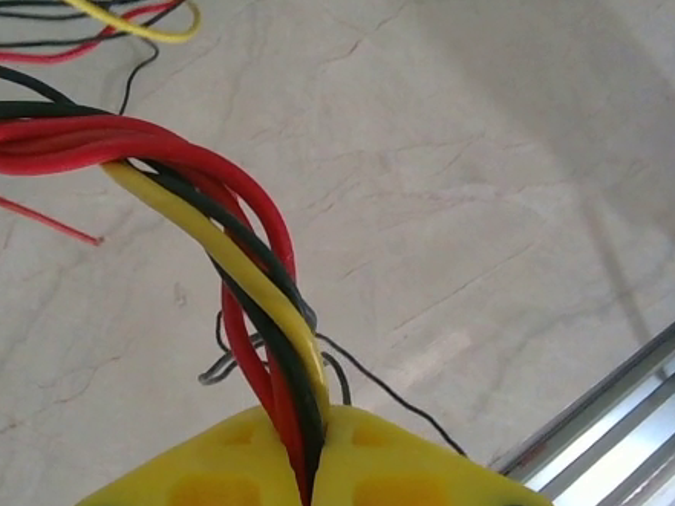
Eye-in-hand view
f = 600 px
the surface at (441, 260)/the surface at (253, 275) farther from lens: the surface at (441, 260)
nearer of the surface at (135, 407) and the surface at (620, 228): the surface at (135, 407)
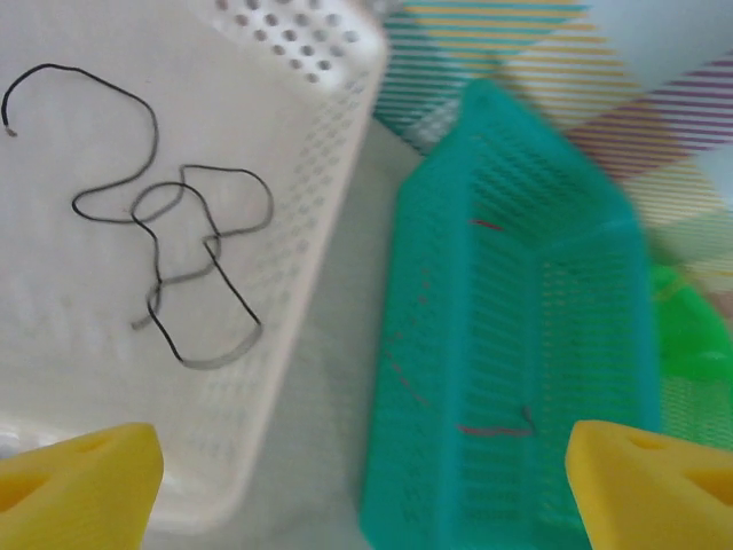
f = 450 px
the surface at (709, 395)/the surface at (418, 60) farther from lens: the surface at (709, 395)
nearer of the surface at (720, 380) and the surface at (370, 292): the surface at (370, 292)
